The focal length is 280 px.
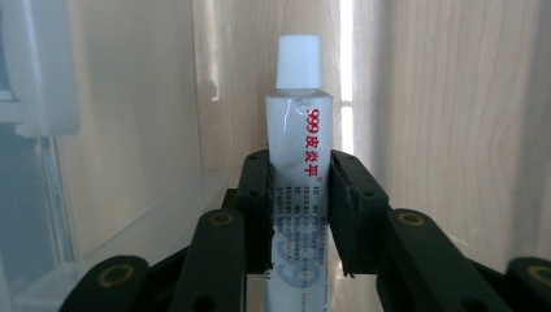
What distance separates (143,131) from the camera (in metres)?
0.143

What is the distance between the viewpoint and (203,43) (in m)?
0.135

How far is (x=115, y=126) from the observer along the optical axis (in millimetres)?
143

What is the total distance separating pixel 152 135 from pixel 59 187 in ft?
0.195

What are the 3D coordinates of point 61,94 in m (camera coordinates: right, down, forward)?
(-0.107, -0.031, 0.141)

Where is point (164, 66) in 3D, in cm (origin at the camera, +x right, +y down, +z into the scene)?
(-5.4, -4.3, 13.7)

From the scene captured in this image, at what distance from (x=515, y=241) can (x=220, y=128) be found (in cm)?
16.6

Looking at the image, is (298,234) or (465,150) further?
(465,150)

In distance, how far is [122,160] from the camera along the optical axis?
0.146 metres

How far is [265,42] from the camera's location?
0.135m

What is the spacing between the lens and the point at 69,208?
0.151 meters

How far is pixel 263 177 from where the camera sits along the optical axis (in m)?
0.085

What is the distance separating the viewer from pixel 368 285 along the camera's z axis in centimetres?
15.5

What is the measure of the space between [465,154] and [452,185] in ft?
0.056

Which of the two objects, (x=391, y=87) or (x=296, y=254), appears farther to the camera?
(x=391, y=87)

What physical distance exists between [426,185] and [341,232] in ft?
0.276

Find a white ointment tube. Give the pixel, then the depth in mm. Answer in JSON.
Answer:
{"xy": [296, 161], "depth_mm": 91}

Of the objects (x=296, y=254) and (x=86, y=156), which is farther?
(x=86, y=156)
